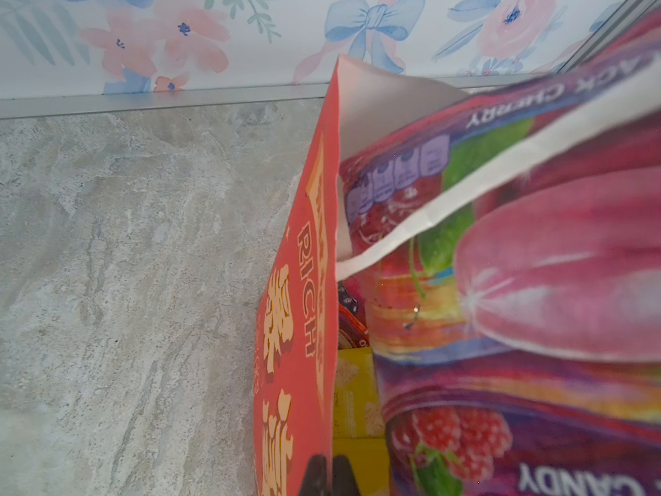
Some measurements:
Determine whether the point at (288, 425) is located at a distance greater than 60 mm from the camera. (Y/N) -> Y
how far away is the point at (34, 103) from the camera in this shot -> I'd estimate 368 mm.
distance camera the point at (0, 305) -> Approximately 291 mm.
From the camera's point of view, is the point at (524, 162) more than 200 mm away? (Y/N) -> N
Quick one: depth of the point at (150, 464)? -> Maybe 276 mm.
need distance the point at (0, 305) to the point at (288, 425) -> Approximately 313 mm.
